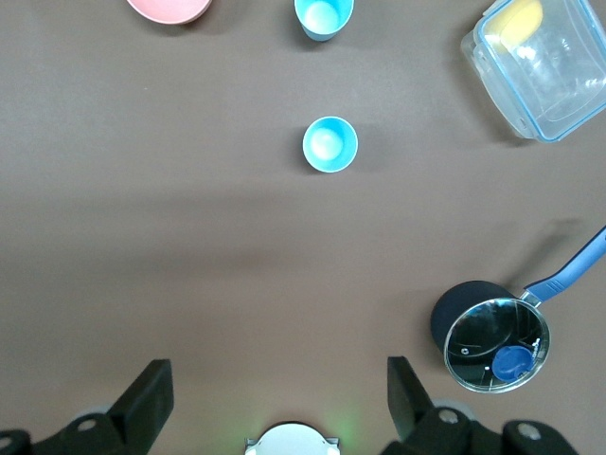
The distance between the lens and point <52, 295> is 0.651 metres.
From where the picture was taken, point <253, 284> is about 0.647 metres away.
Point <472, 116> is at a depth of 0.580 metres.
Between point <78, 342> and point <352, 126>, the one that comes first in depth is point <352, 126>.
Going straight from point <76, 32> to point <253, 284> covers 0.480 metres.
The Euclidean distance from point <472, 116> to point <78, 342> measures 0.798 metres.
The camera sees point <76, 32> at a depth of 0.549 metres.
